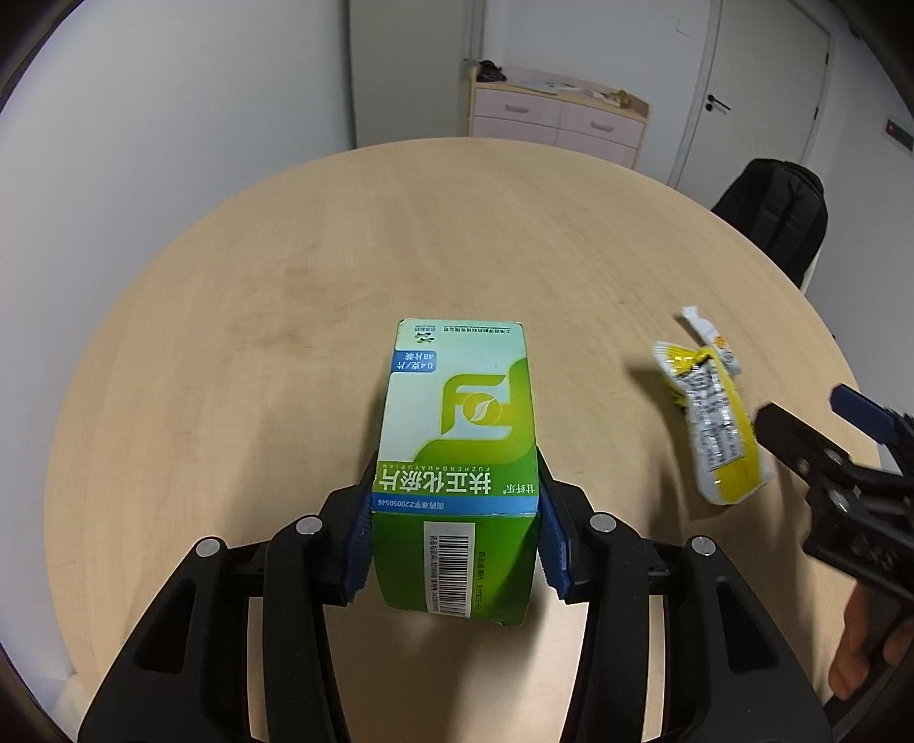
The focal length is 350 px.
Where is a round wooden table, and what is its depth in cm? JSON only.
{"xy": [286, 286], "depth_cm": 23.4}
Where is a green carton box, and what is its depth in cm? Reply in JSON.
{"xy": [457, 435], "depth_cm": 9.6}
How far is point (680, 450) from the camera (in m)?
0.16
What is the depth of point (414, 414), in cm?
10.0
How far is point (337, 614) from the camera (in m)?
0.12
